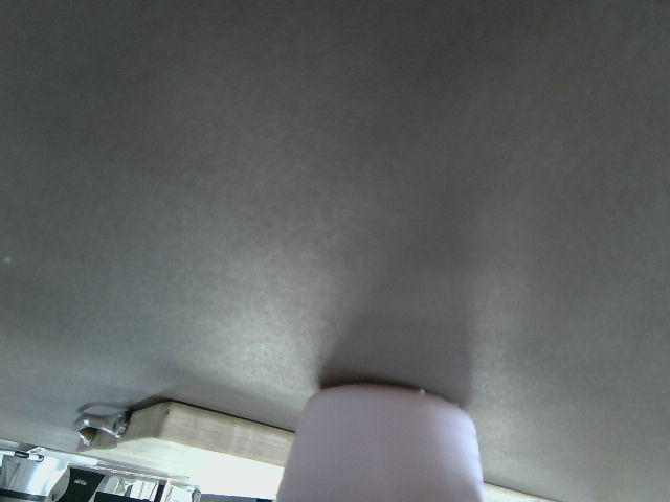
What's the camera depth reading for pixel <136, 109>? (Unit: millimeters) Just the number.
=> 60
How far is pixel <598, 304> from where the picture was taken? (Unit: millimeters) Just the number.
=> 86
Measure pixel <598, 304> to pixel <505, 469>, straight line. (Unit: millimeters) Just the number.
=> 200
In this picture, how far from the camera is pixel <579, 352>? (Unit: millimeters) Just the number.
=> 106
